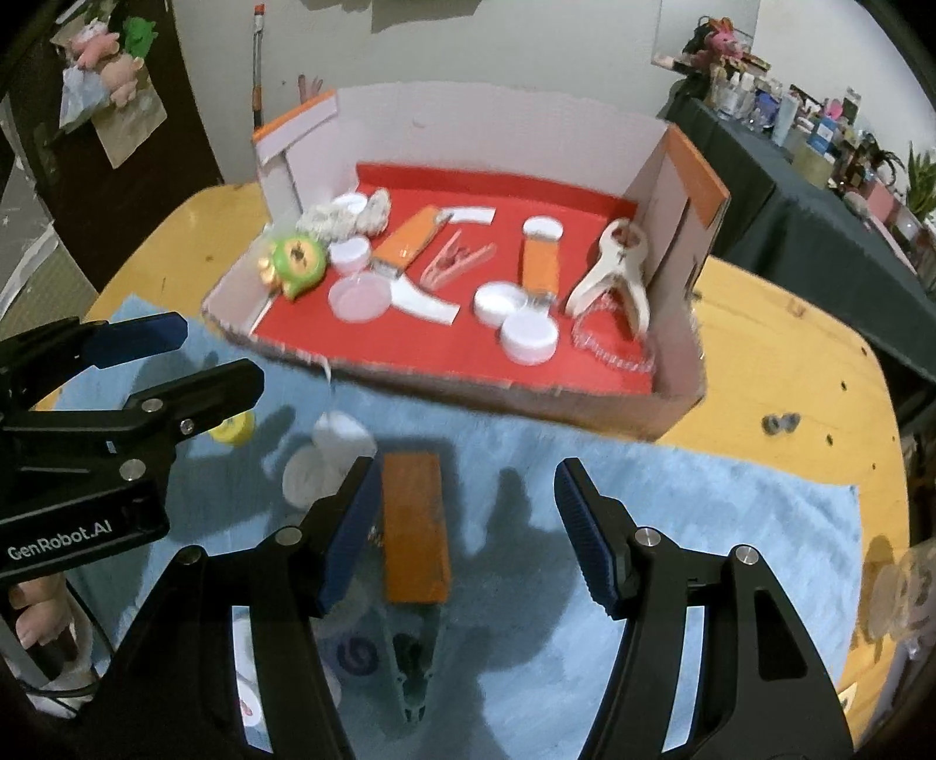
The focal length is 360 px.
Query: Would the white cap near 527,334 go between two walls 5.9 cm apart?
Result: Yes.
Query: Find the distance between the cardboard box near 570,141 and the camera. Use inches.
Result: About 8.6 in.
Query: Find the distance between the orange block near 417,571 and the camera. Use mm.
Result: About 125 mm.
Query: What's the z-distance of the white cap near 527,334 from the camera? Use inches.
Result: About 7.0 in.
